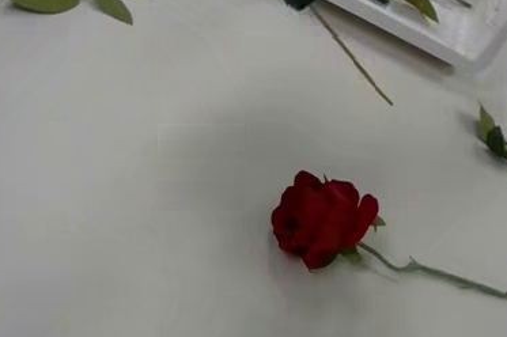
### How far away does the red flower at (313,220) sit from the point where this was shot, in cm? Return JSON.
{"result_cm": 43.7}

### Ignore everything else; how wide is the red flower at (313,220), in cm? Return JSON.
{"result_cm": 7.6}

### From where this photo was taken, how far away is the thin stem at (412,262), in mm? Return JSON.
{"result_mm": 515}

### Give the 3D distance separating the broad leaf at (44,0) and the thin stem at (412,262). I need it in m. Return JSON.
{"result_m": 0.465}

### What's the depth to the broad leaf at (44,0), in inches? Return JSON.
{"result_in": 21.8}

